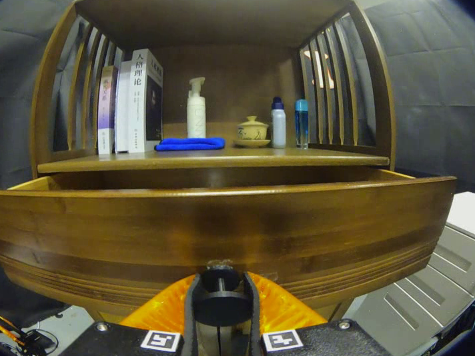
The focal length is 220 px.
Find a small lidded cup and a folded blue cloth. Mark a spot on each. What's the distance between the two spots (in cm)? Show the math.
Small lidded cup: at (251, 131), depth ≈ 47.4 cm
Folded blue cloth: at (189, 144), depth ≈ 44.2 cm
Gap in the image plane ≈ 14.0 cm
Depth gap = 47.4 - 44.2 = 3.2 cm
Total distance = sqrt(gap in the image plane^2 + depth gap^2) = sqrt(14.0^2 + 3.2^2) = 14.4 cm
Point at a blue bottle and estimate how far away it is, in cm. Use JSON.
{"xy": [301, 123], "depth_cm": 50.7}
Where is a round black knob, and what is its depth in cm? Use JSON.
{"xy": [221, 306], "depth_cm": 11.3}
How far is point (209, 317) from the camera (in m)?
0.112
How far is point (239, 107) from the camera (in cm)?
57.4
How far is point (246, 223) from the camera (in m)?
0.148
